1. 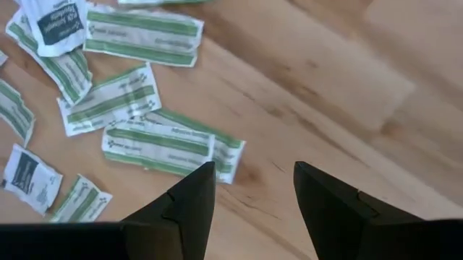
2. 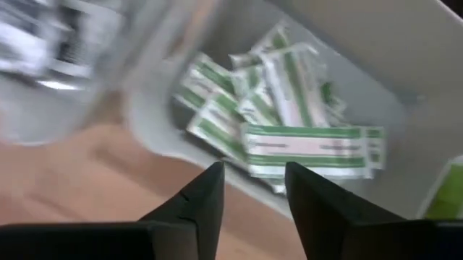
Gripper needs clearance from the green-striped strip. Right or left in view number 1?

right

